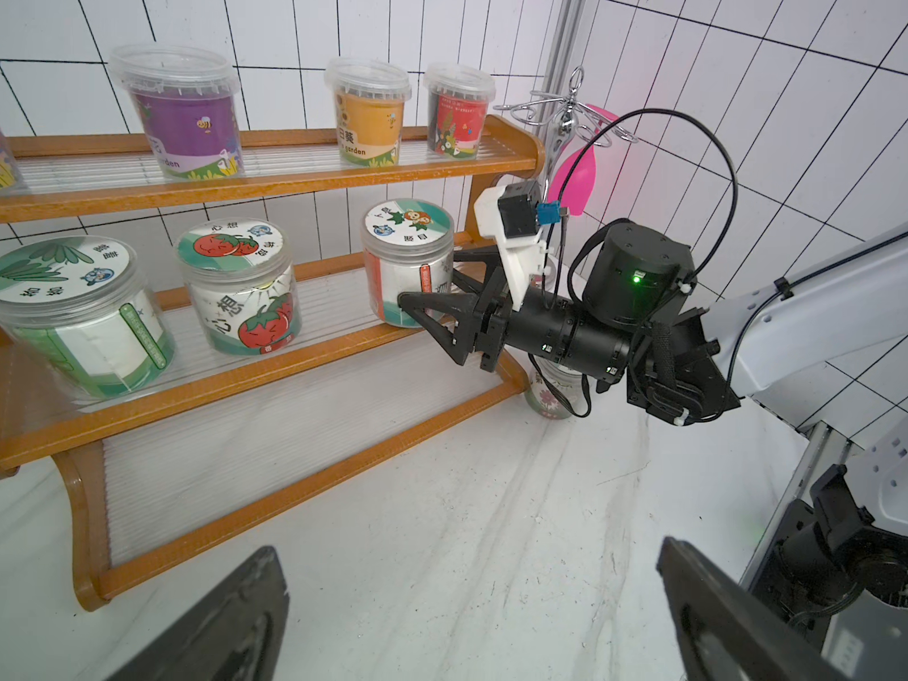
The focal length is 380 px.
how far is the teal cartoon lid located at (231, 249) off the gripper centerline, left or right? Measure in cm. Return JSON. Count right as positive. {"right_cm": -18.7}
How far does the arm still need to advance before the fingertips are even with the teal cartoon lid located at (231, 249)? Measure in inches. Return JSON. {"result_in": 9.6}
